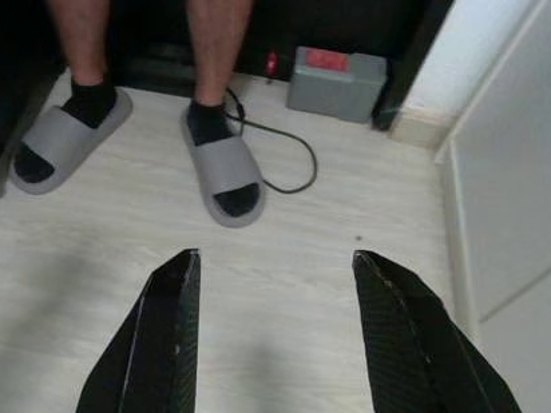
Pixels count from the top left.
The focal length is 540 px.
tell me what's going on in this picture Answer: someone in grey slides and black socks is standing on a pale wood-look floor, with a dark cable looping beside one foot. a grey box with a red patch on top sits near the wall. two dark gripper fingers stick up from the bottom of the view, with nothing between them but floor.
Is point (467, 95) at less than 80 inches from the camera? Yes or no? Answer: Yes.
20 inches: is the grey box at (336, 84) farther than that from the camera? Yes or no? Answer: Yes.
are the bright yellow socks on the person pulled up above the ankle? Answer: the socks aren't yellow, they're black.
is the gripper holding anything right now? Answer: no, it's empty.
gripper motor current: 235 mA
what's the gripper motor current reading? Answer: the gripper motor current is 235 mA.
delta depth point (43, 162) vs point (98, 386), in inches? Answer: 33.1 inches.
Determine the additional camera distance of point (110, 91) over point (403, 334). (in inches) Answer: 35.1 inches.
